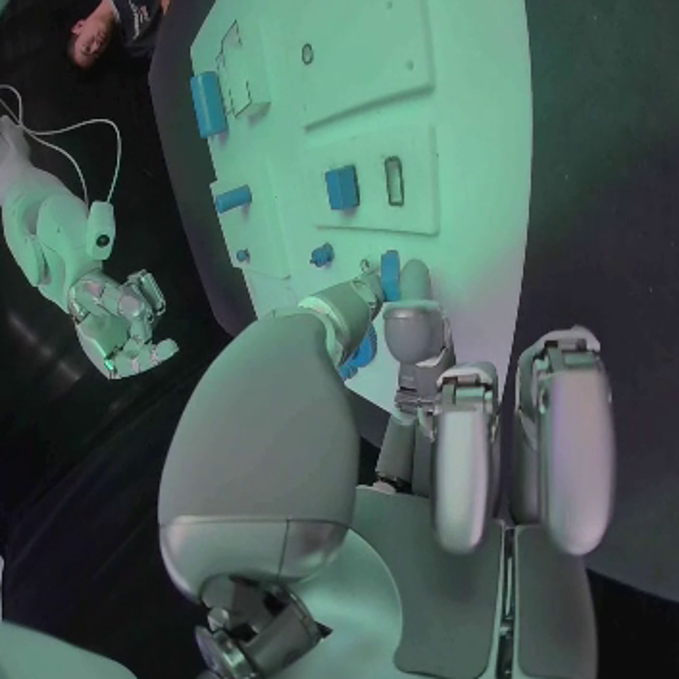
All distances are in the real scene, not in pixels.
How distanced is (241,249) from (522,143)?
1.057 feet

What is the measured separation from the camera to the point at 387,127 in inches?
5.42

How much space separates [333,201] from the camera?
0.552ft

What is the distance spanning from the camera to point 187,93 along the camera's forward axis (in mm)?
314

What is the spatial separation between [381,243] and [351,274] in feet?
0.150

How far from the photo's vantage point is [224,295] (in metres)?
0.530

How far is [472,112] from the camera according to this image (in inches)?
4.10

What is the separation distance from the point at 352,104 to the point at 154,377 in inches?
44.86

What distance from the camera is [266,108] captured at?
0.206 m

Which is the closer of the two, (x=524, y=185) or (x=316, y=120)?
(x=524, y=185)

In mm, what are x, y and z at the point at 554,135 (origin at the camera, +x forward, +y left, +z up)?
(82, -99, 78)

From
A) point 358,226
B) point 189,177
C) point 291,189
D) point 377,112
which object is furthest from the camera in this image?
point 189,177

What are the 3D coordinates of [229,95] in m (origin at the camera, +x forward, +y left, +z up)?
(0.218, 0.119, 0.202)

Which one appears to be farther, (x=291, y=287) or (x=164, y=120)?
(x=164, y=120)

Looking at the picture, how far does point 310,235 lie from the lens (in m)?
0.241

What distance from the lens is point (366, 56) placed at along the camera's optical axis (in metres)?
0.121

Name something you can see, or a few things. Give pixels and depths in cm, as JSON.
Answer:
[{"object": "board", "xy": [458, 89], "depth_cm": 10.3}]

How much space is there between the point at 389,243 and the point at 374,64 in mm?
97
